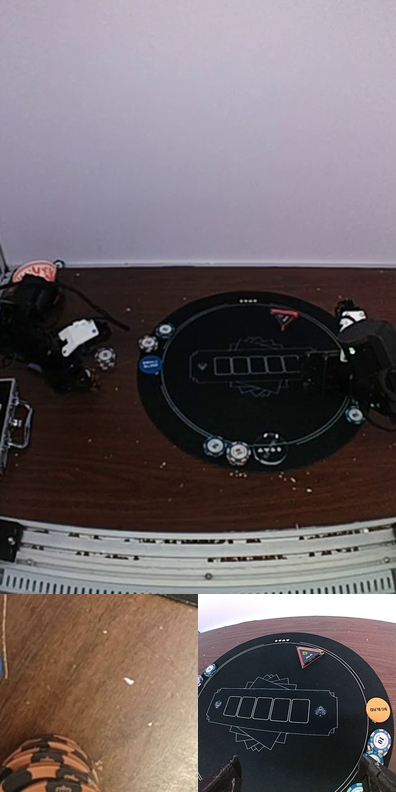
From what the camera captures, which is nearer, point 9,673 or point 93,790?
point 93,790

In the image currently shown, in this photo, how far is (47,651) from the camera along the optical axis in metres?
0.125

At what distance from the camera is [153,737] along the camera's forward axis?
131mm

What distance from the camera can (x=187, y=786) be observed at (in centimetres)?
13.3

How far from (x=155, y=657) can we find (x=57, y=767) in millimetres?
68

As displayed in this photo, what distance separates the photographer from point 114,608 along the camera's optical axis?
0.128 metres

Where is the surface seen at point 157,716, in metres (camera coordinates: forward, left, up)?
(0.131, -0.027, -0.011)

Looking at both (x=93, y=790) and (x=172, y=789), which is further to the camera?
(x=172, y=789)

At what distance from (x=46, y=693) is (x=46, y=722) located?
1.3cm

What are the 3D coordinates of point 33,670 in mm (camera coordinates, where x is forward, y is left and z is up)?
(124, 29, 10)

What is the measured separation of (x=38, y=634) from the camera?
124mm

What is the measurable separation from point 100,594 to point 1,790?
92 millimetres

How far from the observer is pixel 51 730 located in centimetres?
12.6

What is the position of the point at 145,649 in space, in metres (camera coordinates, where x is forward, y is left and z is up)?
(0.130, -0.021, 0.019)

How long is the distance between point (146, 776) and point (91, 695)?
0.150ft

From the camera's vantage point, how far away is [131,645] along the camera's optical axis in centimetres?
12.9

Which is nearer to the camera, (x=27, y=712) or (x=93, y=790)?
(x=93, y=790)

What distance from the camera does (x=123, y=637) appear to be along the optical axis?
0.421 ft

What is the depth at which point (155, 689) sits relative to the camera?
13.0 centimetres

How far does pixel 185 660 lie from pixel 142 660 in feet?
0.069

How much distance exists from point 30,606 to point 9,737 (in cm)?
5.9
